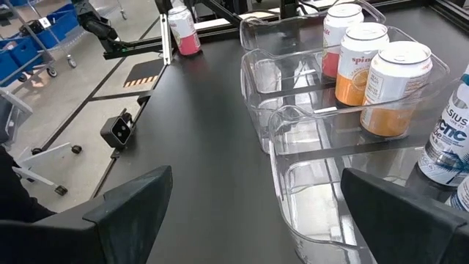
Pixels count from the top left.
the small black clamp block at (116, 130) width = 2.1 inches.
the pink can at (179, 17) z distance from camera = 25.9 inches.
